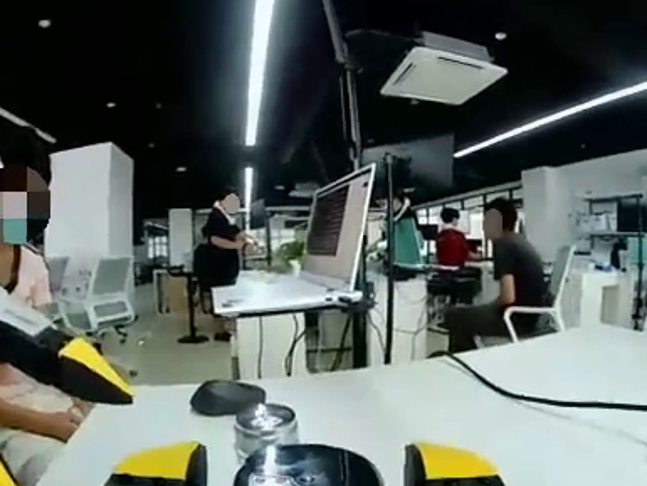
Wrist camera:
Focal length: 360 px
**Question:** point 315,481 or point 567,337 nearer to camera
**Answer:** Point 315,481

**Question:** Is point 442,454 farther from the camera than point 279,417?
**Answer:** No

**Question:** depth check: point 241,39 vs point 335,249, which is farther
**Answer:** Point 241,39

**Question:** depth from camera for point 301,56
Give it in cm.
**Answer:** 70.2cm

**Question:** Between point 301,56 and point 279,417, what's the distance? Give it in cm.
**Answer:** 71.7cm

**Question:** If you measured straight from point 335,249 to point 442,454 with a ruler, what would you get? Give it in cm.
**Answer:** 67.0cm

